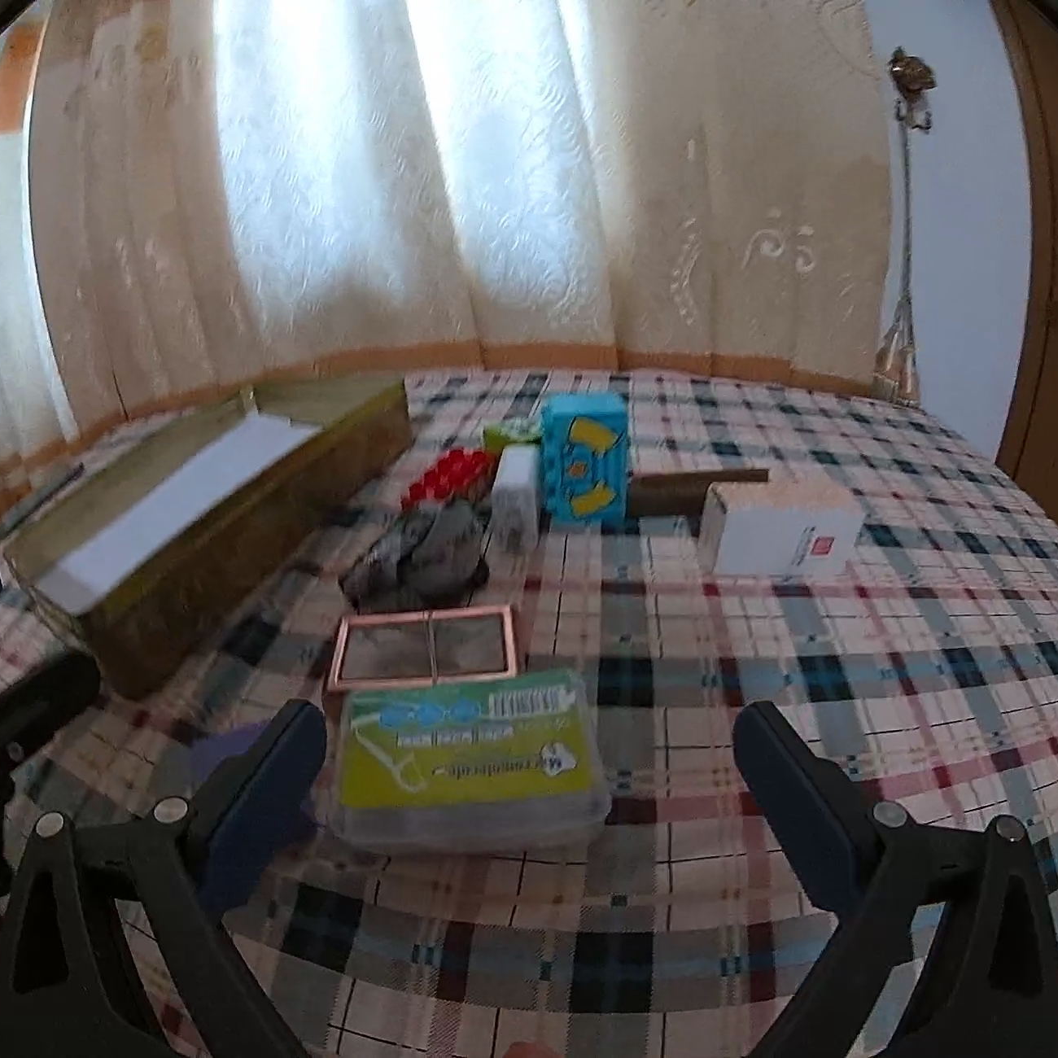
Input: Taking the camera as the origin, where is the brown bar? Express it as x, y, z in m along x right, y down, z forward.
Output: (0.093, -0.041, 0.268)
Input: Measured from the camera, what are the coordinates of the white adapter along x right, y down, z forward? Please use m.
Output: (-0.005, -0.030, 0.236)
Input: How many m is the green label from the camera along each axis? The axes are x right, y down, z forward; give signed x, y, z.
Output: (-0.016, 0.055, 0.129)
